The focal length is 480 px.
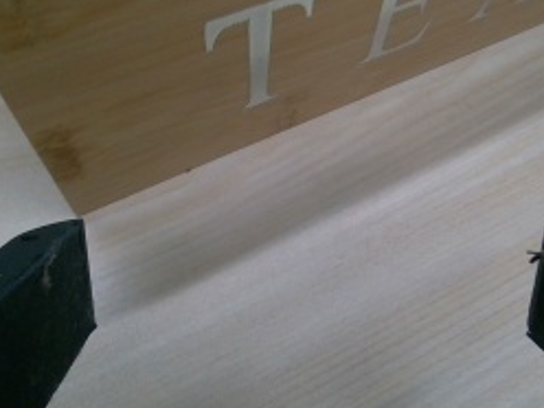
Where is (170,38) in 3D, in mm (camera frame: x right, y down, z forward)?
(-23, -38, 109)

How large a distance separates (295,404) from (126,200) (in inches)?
3.08

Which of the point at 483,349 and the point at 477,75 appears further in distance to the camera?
the point at 477,75

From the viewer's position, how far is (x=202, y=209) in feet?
0.48

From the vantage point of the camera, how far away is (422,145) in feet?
0.54

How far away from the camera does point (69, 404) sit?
0.12 meters

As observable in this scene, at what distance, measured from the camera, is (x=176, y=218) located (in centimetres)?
14.6

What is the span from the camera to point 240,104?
0.14 metres

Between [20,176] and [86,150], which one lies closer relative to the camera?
[86,150]

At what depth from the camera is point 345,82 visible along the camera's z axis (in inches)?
6.30

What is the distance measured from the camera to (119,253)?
13.9cm

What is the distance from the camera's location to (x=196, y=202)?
14.9 cm

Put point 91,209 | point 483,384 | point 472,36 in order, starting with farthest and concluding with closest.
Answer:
point 472,36 > point 91,209 > point 483,384

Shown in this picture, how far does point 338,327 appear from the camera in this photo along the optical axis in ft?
0.43

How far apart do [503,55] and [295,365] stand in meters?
0.15

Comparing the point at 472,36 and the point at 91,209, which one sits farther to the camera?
the point at 472,36

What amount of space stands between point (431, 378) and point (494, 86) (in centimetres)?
11.4

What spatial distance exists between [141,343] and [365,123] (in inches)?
4.05

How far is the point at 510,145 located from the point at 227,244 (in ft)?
0.34

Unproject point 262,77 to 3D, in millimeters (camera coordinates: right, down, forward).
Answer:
(-3, -36, 136)

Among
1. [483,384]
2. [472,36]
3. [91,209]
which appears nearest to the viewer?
[483,384]

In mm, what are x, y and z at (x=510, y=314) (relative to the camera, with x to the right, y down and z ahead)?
(67, 31, 134)

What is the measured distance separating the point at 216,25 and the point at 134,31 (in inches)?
0.78
